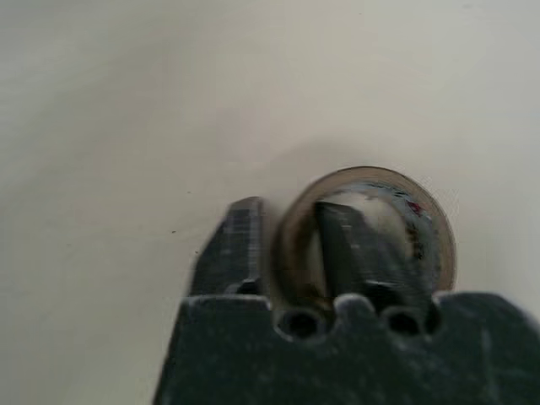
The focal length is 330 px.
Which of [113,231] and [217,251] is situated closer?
[217,251]

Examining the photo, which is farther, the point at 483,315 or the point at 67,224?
the point at 67,224

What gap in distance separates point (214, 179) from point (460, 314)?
75mm

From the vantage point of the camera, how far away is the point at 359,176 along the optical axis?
10.7cm

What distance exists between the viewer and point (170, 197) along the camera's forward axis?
0.104 metres

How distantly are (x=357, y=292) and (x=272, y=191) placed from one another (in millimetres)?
47

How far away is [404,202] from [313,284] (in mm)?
39

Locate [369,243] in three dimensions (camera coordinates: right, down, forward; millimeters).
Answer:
(24, 10, 77)

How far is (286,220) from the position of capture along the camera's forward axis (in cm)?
10.4

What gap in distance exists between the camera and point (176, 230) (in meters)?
0.101

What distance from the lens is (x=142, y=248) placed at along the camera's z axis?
99mm

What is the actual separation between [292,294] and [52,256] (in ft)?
0.234

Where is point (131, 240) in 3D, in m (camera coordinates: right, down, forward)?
(-0.041, 0.012, 0.100)

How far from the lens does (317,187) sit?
10.5cm

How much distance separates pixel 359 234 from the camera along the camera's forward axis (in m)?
0.081

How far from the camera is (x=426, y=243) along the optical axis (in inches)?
3.99

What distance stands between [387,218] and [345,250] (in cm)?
4.1

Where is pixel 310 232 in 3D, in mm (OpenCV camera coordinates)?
(14, 10, 105)

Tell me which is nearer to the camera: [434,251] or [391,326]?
[391,326]

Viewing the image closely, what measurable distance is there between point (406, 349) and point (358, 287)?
0.050ft

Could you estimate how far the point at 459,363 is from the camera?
5.0cm
